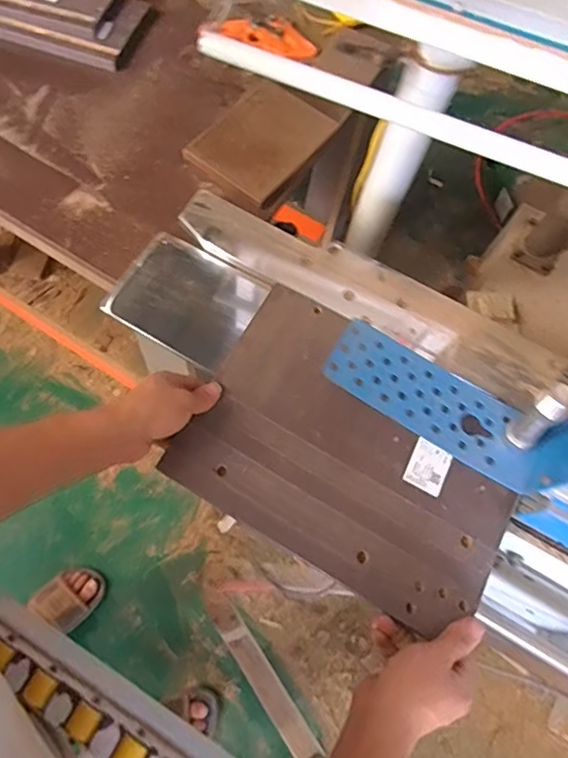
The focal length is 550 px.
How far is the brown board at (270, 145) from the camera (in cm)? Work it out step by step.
Opposite edges: (217, 184), (304, 100)
True size: about 17.6 cm
Size in the image = sqrt((304 - 217)^2 + (184 - 100)^2) = 121 px
Depth = focal length * true size / size in the image = 550 * 17.6 / 121 = 80.0 cm
